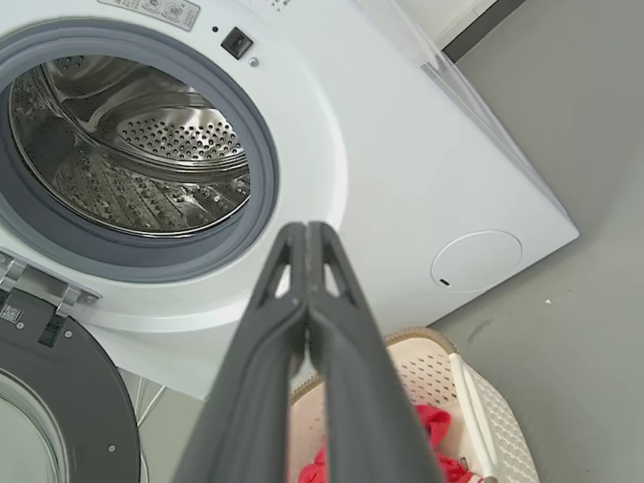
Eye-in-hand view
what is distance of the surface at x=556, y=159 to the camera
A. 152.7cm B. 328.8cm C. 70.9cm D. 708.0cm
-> C
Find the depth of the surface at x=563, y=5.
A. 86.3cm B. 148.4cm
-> A
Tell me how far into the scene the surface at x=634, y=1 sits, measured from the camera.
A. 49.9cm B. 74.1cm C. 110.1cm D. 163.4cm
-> B
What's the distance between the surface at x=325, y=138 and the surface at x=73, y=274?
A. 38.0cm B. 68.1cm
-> A
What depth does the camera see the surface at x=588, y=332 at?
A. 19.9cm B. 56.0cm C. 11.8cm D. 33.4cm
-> B
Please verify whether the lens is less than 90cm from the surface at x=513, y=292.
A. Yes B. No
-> A
